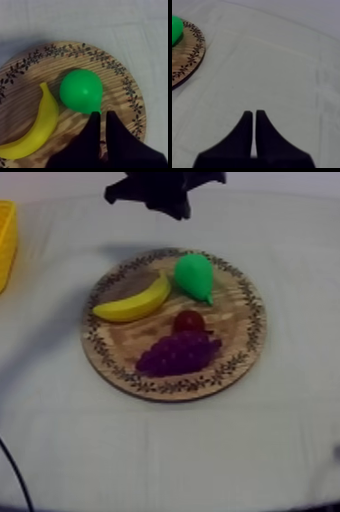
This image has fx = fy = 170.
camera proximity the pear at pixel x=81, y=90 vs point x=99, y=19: pear at pixel x=81, y=90
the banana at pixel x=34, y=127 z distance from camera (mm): 279
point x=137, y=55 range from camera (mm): 351
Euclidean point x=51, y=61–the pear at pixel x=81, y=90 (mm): 80
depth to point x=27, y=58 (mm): 289
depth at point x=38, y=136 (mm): 276
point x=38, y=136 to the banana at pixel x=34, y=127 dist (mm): 17
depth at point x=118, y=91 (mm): 329
